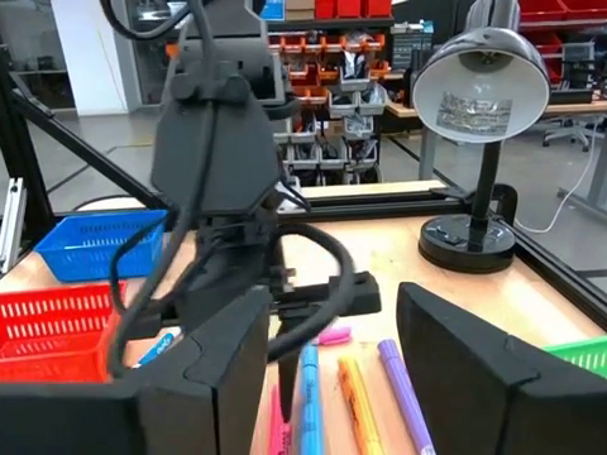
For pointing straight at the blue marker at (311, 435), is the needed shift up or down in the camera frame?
down
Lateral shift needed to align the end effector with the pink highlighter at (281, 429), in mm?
18 mm to the left
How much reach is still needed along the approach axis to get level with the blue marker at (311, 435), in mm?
136 mm
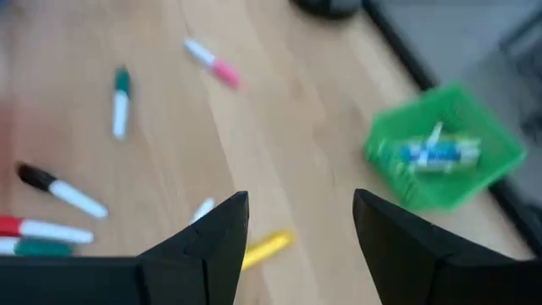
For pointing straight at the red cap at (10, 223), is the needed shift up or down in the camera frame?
down
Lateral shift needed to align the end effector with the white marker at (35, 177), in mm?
216 mm to the left
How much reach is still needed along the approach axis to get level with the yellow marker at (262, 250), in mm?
102 mm
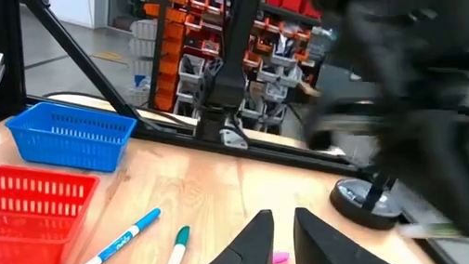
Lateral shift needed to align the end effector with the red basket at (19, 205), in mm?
270 mm to the left
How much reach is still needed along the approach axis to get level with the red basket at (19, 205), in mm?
199 mm
